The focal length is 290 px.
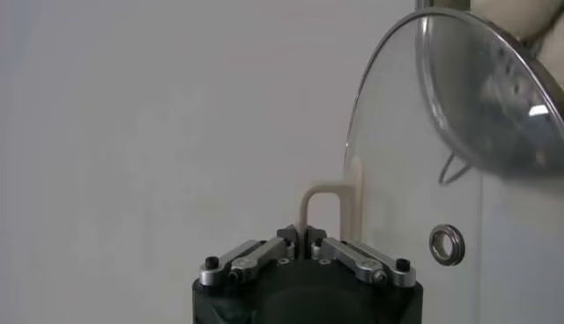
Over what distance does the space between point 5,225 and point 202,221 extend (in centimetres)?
34.6

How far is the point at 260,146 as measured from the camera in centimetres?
51.5

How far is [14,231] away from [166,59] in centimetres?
40.9

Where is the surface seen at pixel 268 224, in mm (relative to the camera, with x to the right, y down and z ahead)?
(-27, 110, 519)

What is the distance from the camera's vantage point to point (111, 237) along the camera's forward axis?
516mm

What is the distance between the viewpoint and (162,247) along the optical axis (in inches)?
20.44

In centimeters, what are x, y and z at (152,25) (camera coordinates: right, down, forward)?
(-23.0, -24.4, 50.7)

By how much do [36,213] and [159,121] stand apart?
0.275 metres

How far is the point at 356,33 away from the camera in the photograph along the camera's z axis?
1.666 ft

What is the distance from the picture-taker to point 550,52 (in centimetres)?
21.0

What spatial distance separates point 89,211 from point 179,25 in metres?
0.367

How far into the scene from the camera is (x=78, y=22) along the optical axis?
505 mm

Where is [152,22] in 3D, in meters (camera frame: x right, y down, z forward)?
(-0.230, -0.248, 0.507)

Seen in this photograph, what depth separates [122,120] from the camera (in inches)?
20.14

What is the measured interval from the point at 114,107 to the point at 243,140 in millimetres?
237

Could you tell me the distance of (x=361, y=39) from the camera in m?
0.508

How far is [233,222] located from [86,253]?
270 millimetres

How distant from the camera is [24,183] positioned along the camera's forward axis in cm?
51.1
